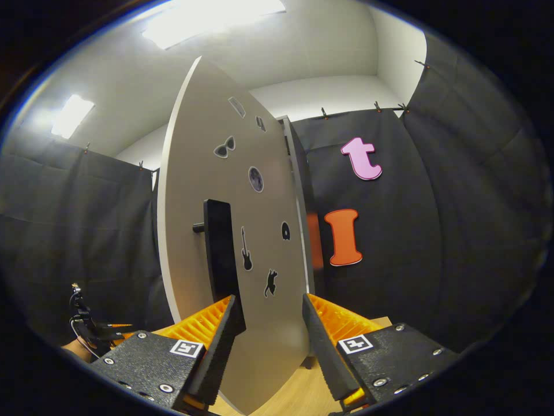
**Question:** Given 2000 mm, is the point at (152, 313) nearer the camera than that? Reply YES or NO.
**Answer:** YES

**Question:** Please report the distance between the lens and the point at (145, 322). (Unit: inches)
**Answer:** 31.9 in

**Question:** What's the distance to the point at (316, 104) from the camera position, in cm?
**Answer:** 139.8 cm

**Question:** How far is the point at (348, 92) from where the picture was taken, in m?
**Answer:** 1.301 m

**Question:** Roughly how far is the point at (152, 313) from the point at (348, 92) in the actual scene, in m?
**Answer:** 2.652 m

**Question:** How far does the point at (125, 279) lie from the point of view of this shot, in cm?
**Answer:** 82.1 cm

